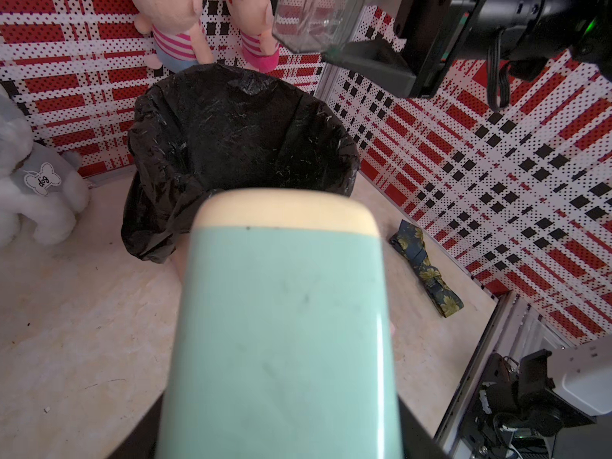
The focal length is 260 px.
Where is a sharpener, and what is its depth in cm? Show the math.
Location: (282, 318)
Opposite edges: (176, 323), (389, 323)
Size in the image = 389 − 176 = 213 px
Actual size ≈ 4.9 cm
Depth = focal length × actual size / size in the image = 260 × 4.9 / 213 = 6.0 cm
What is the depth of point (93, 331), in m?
0.38
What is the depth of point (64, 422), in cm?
32.2
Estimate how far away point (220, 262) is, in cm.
6.0
